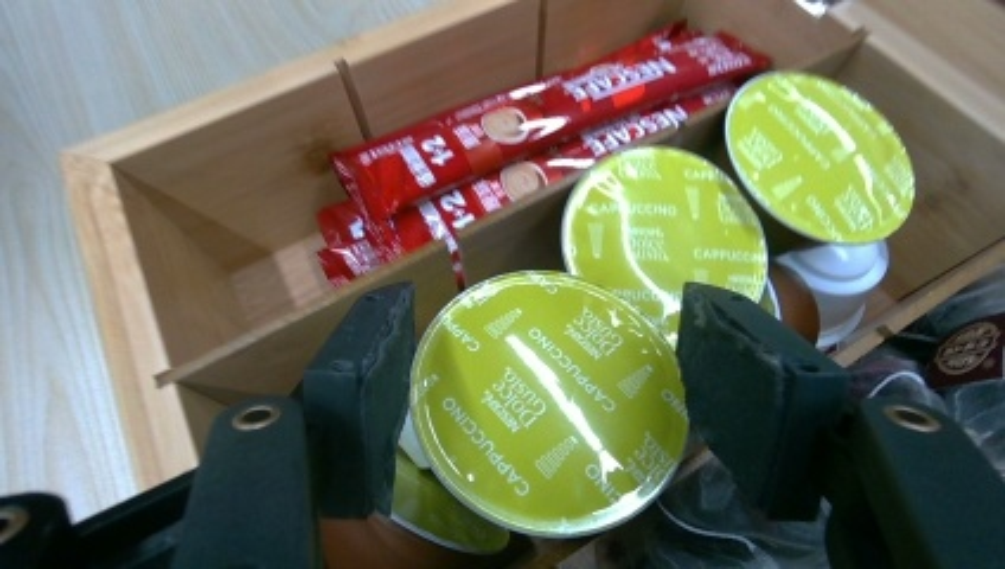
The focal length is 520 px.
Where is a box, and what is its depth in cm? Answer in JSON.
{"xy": [200, 186], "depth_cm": 15.7}
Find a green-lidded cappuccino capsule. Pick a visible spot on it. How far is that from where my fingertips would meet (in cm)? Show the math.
Where the fingertips would meet: at (542, 314), depth ≈ 11.2 cm
Green-lidded cappuccino capsule: at (548, 413), depth ≈ 8.2 cm
Forward = object depth - fingertip depth = 8.2 - 11.2 = -3.0 cm
Right of the fingertips ≈ -0.1 cm
Down from the fingertips ≈ 1.4 cm
Distance = sqrt(forward^2 + right^2 + down^2) = sqrt((-3.0)^2 + (-0.1)^2 + 1.4^2) = 3.3 cm
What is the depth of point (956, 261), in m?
0.155
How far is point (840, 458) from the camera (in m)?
0.063
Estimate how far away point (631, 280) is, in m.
0.122
